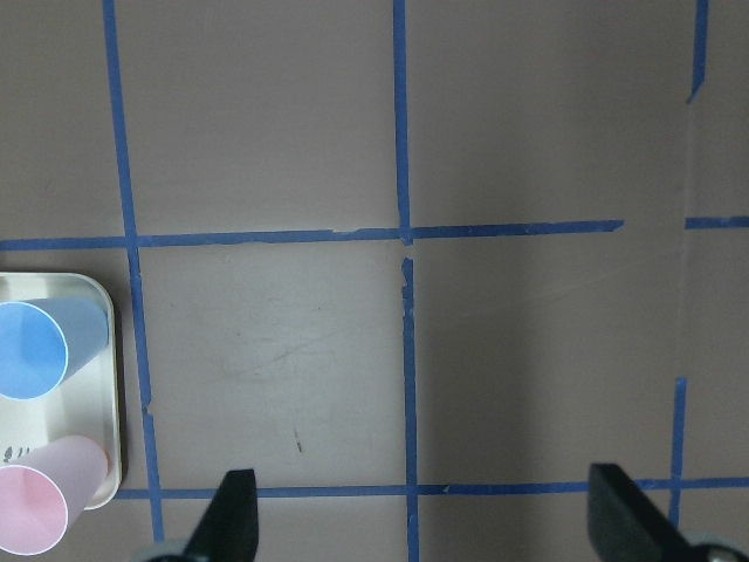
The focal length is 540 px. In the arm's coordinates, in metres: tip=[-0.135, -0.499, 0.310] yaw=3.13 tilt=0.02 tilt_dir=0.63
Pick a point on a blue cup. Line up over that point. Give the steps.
Blue cup: at (66, 328)
Where the gripper would land: (400, 302)
Error right in the image ≈ -0.255 m
Error up in the image ≈ -0.003 m
Image right, in the arm's axes = (cos(yaw), sin(yaw)) = (cos(3.13), sin(3.13)) = (-1.000, 0.012)
Image up, in the arm's axes = (-sin(yaw), cos(yaw)) = (-0.012, -1.000)
Move = error right × image right + error up × image up = -0.255 × (-1.000, 0.012) + (-0.003) × (-0.012, -1.000) = (0.255, 0.000) m
Target = tip + move = (-0.135, -0.499) + (0.255, 0.000) = (0.120, -0.499) m
Length of the move = √(0.255² + 0.000²) = 0.255 m
Lined up before the move (within 0.02 m)? 0.255 ≥ 0.02, so no
